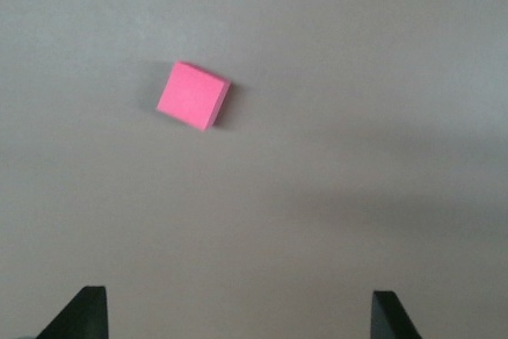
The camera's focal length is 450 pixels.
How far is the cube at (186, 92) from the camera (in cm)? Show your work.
Real span ≈ 6.3 cm
Opposite edges: (167, 84), (219, 107)
Apparent span = sqrt((219 - 167)^2 + (107 - 84)^2) = 57 px
Distance = focal length * real span / apparent span = 450 * 6.3 / 57 = 49.7 cm
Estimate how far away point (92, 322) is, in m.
0.138
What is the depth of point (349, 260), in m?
0.585
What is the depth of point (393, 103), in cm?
55.7
